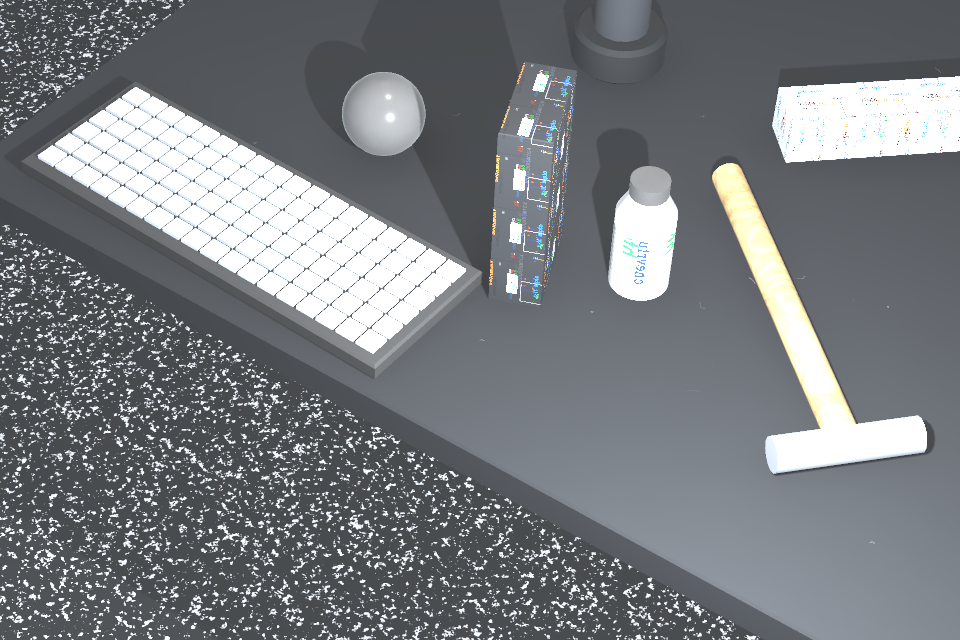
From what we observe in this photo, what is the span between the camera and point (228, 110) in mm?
1761

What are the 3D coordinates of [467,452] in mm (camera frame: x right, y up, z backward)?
(-9, -93, -1511)

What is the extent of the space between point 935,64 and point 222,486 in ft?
3.354

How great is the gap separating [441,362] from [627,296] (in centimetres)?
15.7

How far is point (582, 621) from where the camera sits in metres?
2.358

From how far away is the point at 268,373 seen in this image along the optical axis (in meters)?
2.603

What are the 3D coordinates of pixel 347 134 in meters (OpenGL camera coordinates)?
(-0.106, 0.148, -1.711)

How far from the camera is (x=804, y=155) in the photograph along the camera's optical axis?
173.7 centimetres

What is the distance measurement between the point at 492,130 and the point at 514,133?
0.256 m

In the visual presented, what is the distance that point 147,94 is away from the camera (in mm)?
1745

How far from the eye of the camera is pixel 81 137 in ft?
5.594

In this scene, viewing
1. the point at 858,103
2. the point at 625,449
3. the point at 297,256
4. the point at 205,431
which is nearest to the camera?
the point at 625,449

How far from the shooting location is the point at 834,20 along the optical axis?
187.9 centimetres

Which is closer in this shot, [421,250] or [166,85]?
[421,250]

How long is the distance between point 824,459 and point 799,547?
0.235ft

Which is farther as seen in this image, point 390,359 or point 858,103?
point 858,103

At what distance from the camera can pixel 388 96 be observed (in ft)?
5.518
